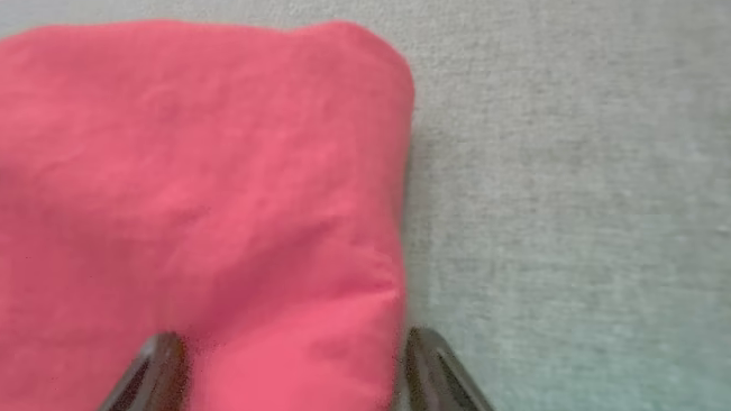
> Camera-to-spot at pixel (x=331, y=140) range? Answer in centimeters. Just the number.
10.8
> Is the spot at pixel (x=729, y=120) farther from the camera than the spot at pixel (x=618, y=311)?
yes
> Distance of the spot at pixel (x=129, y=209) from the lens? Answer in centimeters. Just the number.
9.7
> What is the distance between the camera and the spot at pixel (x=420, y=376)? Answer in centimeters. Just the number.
8.9
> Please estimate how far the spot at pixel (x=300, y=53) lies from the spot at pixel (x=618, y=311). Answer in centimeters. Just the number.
7.8
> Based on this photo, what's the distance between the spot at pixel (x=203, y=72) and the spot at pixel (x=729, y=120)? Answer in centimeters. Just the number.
11.1
